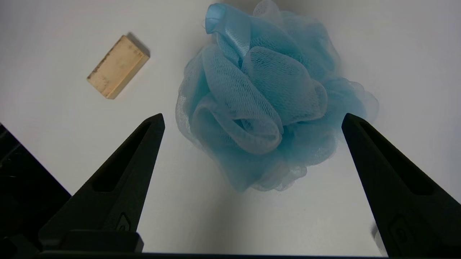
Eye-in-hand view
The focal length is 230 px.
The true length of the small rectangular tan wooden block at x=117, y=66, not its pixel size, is 6.8 centimeters.
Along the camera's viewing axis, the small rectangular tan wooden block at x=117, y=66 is 23.6 centimeters out.
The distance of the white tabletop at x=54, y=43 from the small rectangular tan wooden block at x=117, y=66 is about 8.3 centimeters.
